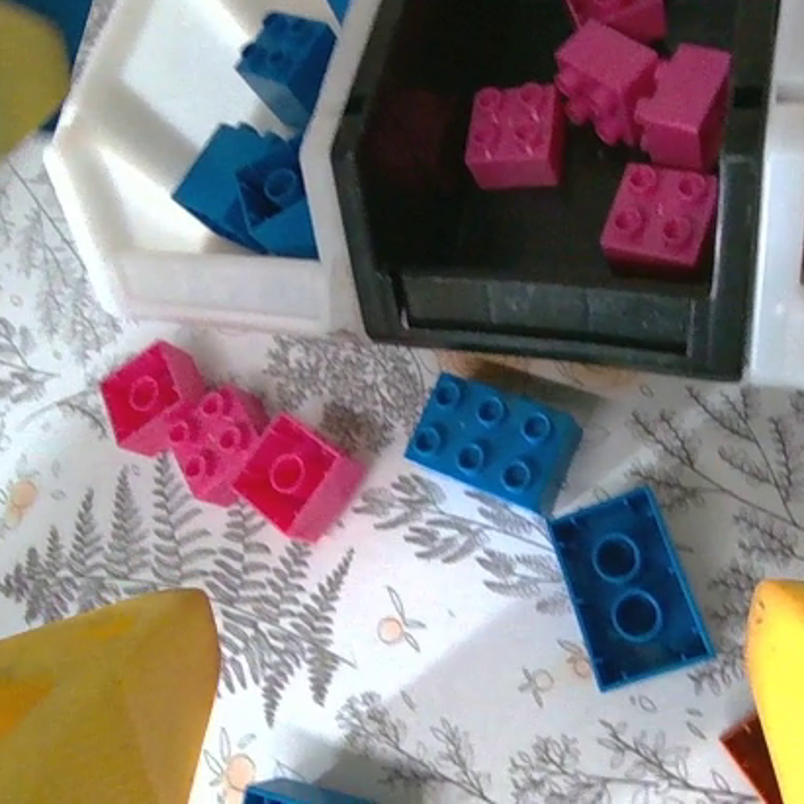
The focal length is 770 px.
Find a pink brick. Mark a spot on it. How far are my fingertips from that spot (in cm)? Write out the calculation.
Where the fingertips would meet: pixel (483, 625), depth ~ 9.3 cm
Pink brick: pixel (517, 124), depth ~ 27.4 cm
Ahead = object depth - fingertip depth = 27.4 - 9.3 = 18.1 cm
Right of the fingertips ~ 1.5 cm
Down from the fingertips ~ -11.1 cm
Straight-line distance = sqrt(ahead**2 + right**2 + down**2) = sqrt(18.1**2 + 1.5**2 + (-11.1)**2) = 21.3 cm
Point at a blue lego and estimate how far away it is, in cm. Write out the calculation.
Location: (644, 628)
Edge pixels: (603, 500), (657, 674)
Span in the image = sqrt((657 - 603)**2 + (674 - 500)**2) = 182 px
Real span ~ 4.8 cm
Distance = focal length * real span / span in the image = 770 * 4.8 / 182 = 20.3 cm
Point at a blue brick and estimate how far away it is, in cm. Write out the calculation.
Location: (482, 437)
Edge pixels: (424, 411), (565, 469)
Span in the image = sqrt((565 - 424)**2 + (469 - 411)**2) = 152 px
Real span ~ 4.9 cm
Distance = focal length * real span / span in the image = 770 * 4.9 / 152 = 24.8 cm
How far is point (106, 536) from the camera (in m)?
0.298
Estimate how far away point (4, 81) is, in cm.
14.7
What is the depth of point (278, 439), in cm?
26.5
